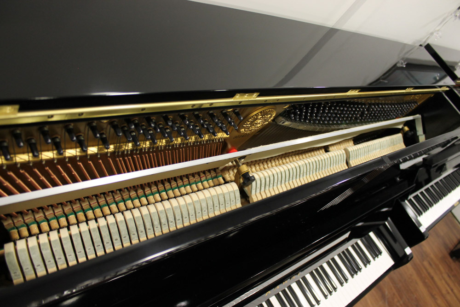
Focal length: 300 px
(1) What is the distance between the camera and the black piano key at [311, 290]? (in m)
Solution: 0.768
